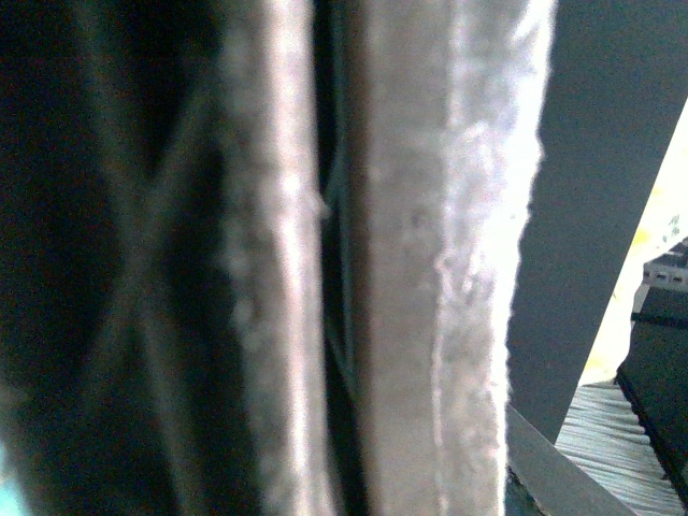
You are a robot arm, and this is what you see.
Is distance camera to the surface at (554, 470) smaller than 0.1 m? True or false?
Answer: True
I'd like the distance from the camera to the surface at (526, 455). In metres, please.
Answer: Approximately 0.074 m
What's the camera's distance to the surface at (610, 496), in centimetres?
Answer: Approximately 6.8 cm
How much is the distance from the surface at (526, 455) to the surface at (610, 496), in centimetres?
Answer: Approximately 1.3 cm
